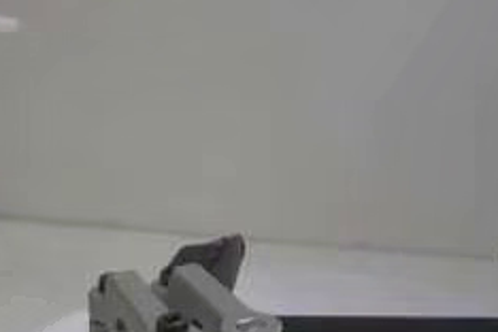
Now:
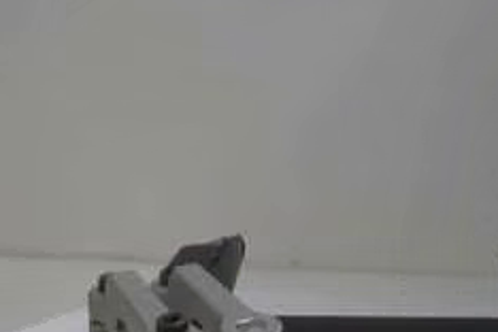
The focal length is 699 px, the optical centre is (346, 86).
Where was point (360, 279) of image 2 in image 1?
[426, 262]
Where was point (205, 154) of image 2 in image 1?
[272, 131]
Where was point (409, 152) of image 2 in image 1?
[479, 133]
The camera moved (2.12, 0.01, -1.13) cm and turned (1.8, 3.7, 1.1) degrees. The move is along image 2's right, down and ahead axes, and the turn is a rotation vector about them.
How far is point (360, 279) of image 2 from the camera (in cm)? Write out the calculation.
Same point in image 1: (426, 262)
Lens distortion: small
Corrected for the turn = (426, 262) rotated by (-1.8, -3.7, -1.1) degrees = (385, 283)
Parallax in x = 385 - 360 = 25 px
Pixels from centre = 385 - 346 = 39 px
Depth = (focal length × move right - pixels from centre × move ahead) / parallax = (699 × 2.12 - 39 × (-1.13)) / 25 = (1481.88 - (-44.07)) / 25 = 1525.95 / 25 = 61.0 cm
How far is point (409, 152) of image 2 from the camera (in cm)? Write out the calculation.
Same point in image 1: (479, 133)
Lens distortion: small
Corrected for the turn = (479, 133) rotated by (-1.8, -3.7, -1.1) degrees = (434, 152)
Parallax in x = 434 - 409 = 25 px
Pixels from centre = 434 - 346 = 88 px
Depth = (focal length × move right - pixels from centre × move ahead) / parallax = (699 × 2.12 - 88 × (-1.13)) / 25 = (1481.88 - (-99.44)) / 25 = 1581.32 / 25 = 63.3 cm
